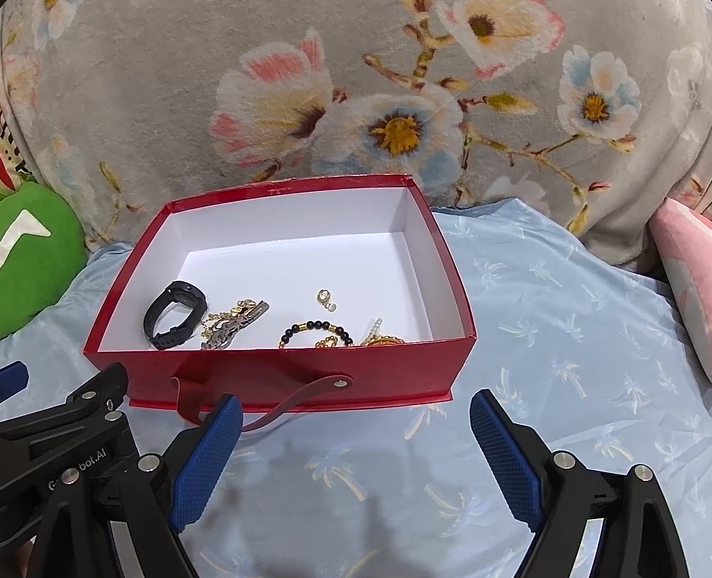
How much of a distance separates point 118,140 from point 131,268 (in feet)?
0.858

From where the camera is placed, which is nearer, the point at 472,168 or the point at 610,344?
the point at 610,344

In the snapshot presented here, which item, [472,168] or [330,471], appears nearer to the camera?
[330,471]

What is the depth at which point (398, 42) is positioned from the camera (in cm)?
29.3

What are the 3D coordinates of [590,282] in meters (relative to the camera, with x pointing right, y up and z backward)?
(0.350, 0.018, -0.379)

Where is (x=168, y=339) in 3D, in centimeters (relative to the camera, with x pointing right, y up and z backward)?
(-20.0, -5.0, -29.1)

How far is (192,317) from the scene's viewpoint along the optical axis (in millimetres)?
312

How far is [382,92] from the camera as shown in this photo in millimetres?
346

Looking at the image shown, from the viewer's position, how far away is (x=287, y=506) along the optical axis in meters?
0.189

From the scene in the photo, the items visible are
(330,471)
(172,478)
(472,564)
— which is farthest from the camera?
(330,471)

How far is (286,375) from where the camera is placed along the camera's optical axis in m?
0.218

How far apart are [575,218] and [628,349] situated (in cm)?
23.5

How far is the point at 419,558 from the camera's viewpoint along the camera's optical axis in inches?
6.05

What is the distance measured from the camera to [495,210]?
18.05 inches

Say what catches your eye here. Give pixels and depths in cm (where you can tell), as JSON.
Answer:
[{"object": "red strap handle", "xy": [275, 409]}, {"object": "bead bracelet", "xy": [317, 331]}, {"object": "pink pillow", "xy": [708, 297]}, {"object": "black watch", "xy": [175, 315], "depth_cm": 33.5}, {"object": "sheet", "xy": [560, 327], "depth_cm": 33.0}]

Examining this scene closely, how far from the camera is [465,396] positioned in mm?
267

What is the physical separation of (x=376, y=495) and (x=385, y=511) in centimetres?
1.5

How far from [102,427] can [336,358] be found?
0.153 m
